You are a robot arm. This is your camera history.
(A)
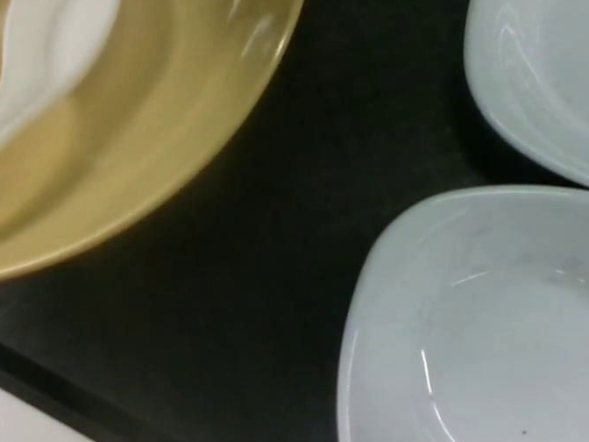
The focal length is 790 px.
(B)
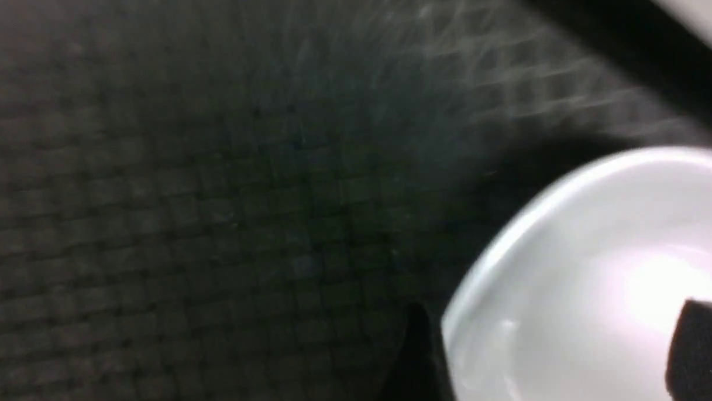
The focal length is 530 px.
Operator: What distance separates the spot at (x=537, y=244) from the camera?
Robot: The camera is 14.2 cm from the spot at (x=537, y=244).
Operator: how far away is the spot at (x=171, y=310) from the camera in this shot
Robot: Looks like 14.5 cm.
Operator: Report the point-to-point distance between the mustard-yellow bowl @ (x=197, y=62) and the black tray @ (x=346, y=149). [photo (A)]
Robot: It's about 6.1 cm.
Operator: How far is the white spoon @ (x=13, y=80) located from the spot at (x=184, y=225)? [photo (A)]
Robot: About 7.6 cm.
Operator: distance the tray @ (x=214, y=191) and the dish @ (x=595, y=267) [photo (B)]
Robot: roughly 10.7 cm
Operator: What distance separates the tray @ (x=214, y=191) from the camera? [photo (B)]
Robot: Roughly 13.7 cm.
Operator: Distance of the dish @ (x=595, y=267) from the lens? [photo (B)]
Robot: Approximately 15.0 cm.
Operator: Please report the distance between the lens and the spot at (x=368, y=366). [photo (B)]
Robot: The camera is 14.8 cm from the spot at (x=368, y=366).
